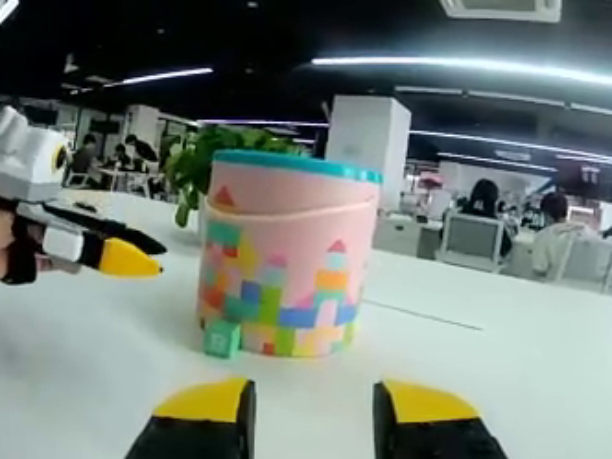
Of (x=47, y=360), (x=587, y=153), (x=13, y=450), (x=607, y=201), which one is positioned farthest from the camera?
(x=587, y=153)

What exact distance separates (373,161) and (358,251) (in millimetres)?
4924

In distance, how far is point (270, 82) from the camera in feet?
17.239

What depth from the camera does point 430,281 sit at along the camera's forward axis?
87.3 cm

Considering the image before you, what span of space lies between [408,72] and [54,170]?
499.2cm

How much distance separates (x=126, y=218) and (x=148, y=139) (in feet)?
15.795

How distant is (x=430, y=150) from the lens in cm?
559.2

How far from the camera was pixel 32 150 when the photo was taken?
258 mm

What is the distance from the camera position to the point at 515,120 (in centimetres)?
510.2

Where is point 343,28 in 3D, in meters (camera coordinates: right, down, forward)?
(0.399, -2.057, 3.584)

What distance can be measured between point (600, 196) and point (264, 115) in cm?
437.9

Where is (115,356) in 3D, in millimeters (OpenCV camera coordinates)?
(-175, 120, 313)

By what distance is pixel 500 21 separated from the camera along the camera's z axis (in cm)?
276.0

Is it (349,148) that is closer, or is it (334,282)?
(334,282)

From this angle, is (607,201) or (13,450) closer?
(13,450)

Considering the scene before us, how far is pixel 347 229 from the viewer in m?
0.388

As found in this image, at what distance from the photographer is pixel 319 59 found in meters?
4.493

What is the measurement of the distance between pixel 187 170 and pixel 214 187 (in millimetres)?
466

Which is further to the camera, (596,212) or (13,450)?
(596,212)

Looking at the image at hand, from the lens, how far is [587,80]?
3093 millimetres

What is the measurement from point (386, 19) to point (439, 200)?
2.689 m

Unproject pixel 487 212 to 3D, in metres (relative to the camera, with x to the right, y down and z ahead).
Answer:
(1.351, -0.110, 2.659)

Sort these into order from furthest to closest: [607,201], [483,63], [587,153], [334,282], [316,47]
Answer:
[587,153] → [316,47] → [483,63] → [607,201] → [334,282]
